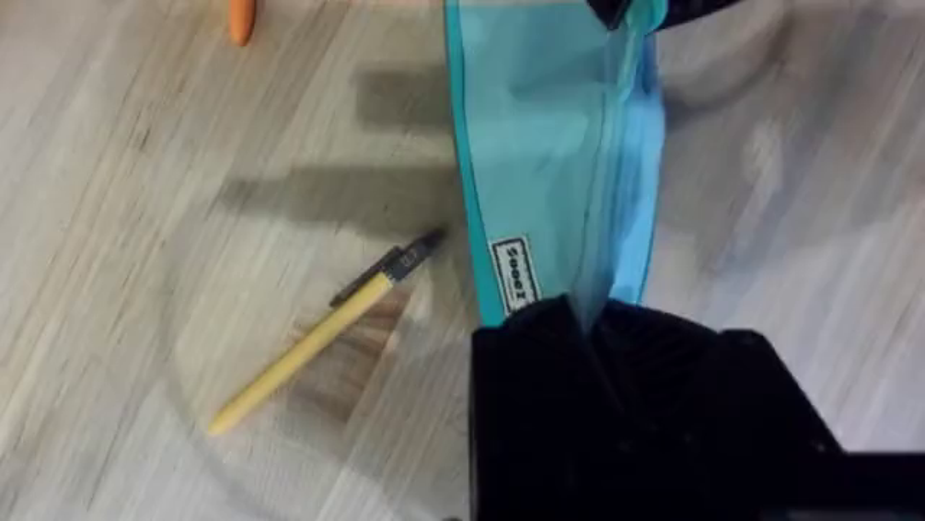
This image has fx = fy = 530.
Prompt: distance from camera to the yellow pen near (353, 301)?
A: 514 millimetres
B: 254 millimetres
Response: B: 254 millimetres

